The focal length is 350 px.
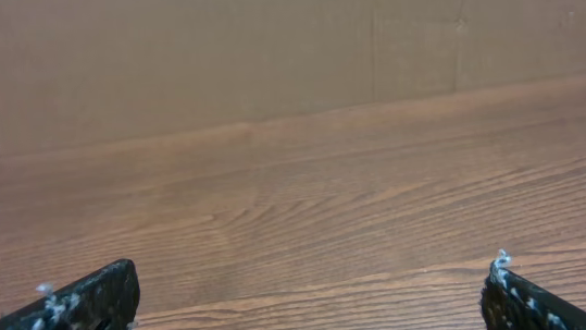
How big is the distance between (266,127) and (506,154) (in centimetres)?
35.8

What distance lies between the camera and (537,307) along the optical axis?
7.1 centimetres

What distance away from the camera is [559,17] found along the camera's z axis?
562 millimetres

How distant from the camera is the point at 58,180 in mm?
543

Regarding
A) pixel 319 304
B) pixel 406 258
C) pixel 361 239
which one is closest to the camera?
pixel 319 304

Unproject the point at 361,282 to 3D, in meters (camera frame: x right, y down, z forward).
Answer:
(0.058, 0.100, 0.299)

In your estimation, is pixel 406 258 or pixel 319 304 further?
pixel 406 258

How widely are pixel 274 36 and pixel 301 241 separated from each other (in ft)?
1.157

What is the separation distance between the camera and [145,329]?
295 millimetres

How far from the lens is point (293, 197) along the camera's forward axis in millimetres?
418

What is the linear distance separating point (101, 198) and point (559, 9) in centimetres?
76.6

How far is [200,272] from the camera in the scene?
339 millimetres

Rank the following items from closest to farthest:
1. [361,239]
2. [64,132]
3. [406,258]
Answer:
[406,258], [361,239], [64,132]

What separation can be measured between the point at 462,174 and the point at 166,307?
340 mm

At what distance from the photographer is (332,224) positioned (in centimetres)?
36.6

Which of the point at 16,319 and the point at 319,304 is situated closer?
the point at 16,319

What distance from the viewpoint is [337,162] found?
1.535 ft

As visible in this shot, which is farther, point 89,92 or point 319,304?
point 89,92

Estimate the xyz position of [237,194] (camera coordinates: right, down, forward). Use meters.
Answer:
(-0.067, 0.036, 0.440)

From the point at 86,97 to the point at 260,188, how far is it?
369 millimetres

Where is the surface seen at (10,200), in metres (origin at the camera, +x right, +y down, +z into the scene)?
(-0.391, 0.050, 0.513)

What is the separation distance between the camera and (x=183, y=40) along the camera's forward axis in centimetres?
56.1

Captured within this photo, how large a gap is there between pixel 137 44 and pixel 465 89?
0.560m
